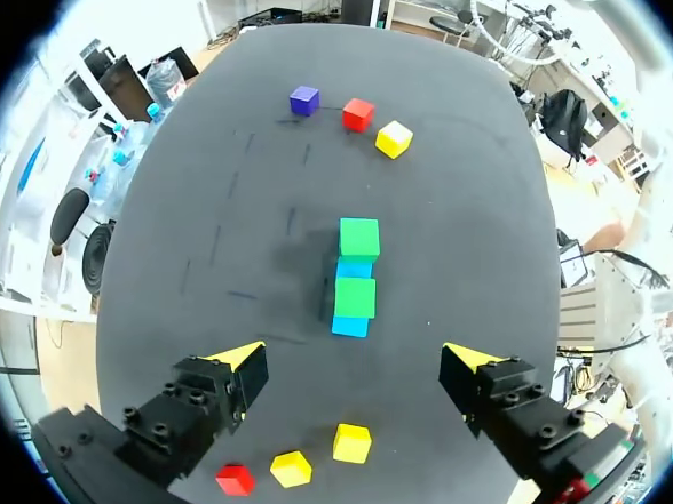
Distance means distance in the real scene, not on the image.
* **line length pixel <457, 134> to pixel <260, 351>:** 36.4 cm
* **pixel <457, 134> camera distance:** 29.5 cm
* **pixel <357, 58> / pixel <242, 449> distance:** 62.4 cm
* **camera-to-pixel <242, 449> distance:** 18.8 cm
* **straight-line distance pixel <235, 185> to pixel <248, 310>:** 14.9 cm
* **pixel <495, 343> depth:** 21.9 cm
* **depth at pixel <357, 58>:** 34.4 cm
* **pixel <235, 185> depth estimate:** 26.8 cm
